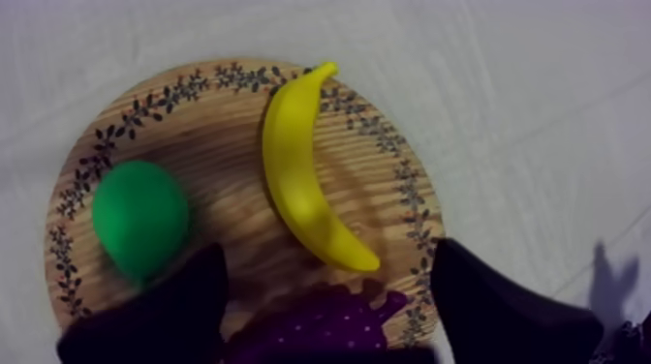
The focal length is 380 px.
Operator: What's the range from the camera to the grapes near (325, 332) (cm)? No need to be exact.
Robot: It's 24 centimeters away.
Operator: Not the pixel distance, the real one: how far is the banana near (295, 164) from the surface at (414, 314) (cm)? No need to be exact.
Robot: About 16 centimeters, straight-line.
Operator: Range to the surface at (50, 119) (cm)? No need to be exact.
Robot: Roughly 25 centimeters from the viewpoint.
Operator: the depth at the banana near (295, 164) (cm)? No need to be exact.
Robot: I'd say 25 centimeters.
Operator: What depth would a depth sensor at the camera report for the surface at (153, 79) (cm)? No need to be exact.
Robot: The camera is 25 centimeters from the surface at (153, 79).
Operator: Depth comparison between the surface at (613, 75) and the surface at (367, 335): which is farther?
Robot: Farther: the surface at (613, 75)
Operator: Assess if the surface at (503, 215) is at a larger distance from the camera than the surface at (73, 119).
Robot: yes
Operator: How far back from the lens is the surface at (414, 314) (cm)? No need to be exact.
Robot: Its depth is about 30 centimeters.
